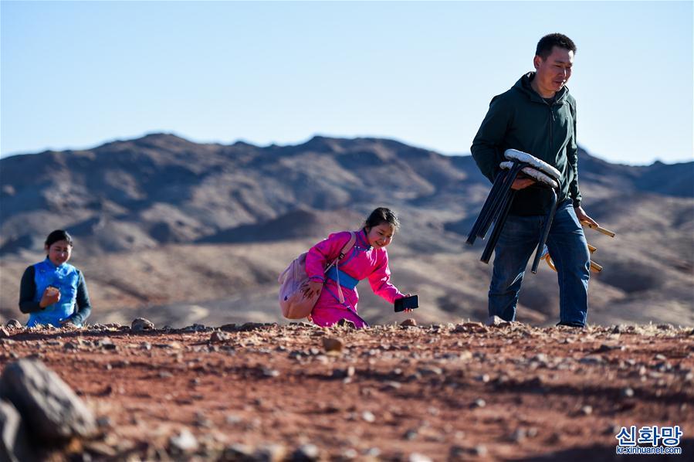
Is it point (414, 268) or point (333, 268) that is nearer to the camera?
point (333, 268)

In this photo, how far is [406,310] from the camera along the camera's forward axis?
24.1 ft

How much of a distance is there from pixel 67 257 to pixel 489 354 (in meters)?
4.59

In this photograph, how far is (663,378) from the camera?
446cm

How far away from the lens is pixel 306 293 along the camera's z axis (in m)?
7.24

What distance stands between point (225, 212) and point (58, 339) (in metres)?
72.2

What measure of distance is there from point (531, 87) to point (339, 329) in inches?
84.6

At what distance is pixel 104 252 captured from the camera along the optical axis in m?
62.7

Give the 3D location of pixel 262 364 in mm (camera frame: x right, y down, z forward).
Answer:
(-428, 677, 4941)

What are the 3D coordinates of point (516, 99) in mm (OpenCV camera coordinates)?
(1169, -906, 6684)

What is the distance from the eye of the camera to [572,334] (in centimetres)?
616

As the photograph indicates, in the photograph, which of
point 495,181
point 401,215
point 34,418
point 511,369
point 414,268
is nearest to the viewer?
point 34,418

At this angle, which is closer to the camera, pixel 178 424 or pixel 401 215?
pixel 178 424

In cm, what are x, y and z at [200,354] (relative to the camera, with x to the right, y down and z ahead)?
(-81, 69, 538)

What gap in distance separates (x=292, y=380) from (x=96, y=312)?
36.6 m

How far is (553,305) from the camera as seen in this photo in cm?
3903

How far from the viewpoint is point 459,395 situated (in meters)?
4.21

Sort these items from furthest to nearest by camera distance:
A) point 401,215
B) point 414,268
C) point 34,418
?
1. point 401,215
2. point 414,268
3. point 34,418

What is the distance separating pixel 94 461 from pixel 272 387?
112cm

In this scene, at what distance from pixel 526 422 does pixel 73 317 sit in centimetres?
570

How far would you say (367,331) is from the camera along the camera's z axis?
667 centimetres

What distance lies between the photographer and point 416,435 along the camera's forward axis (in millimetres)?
3600

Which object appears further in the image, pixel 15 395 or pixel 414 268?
pixel 414 268
